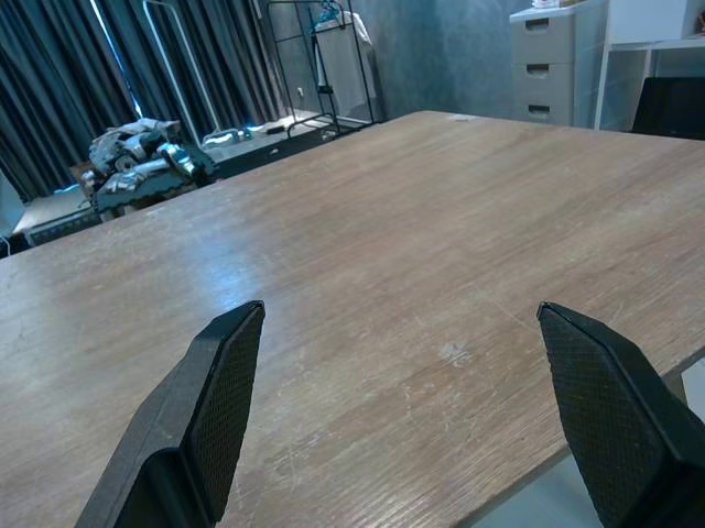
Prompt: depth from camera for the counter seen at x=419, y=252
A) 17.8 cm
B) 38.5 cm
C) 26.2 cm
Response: B) 38.5 cm

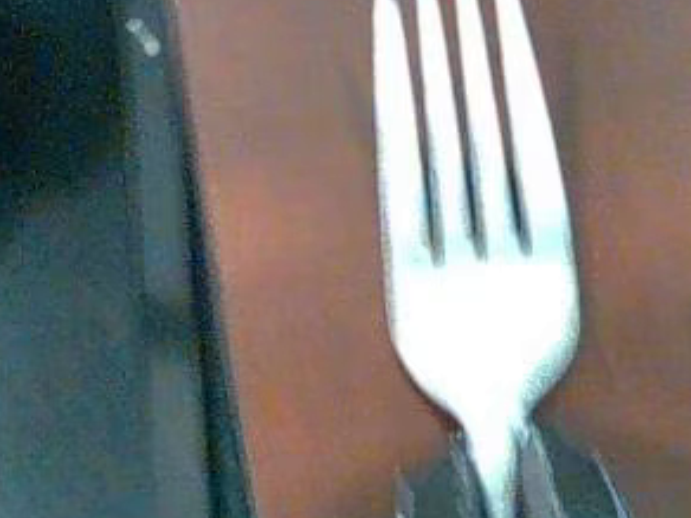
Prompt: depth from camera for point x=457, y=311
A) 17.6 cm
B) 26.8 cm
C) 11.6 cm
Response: C) 11.6 cm

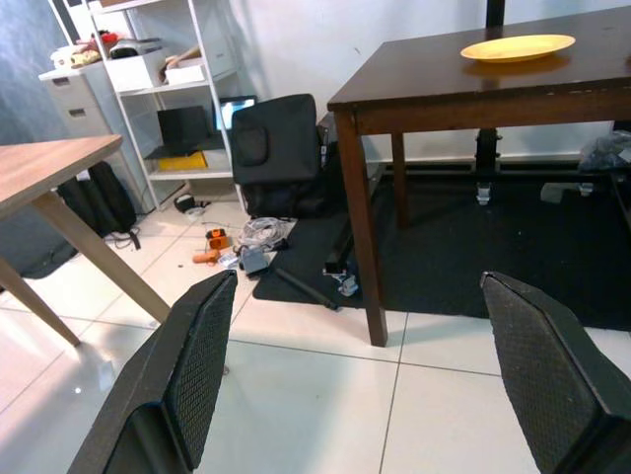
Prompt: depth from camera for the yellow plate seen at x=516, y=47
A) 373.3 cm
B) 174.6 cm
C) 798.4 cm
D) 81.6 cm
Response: D) 81.6 cm

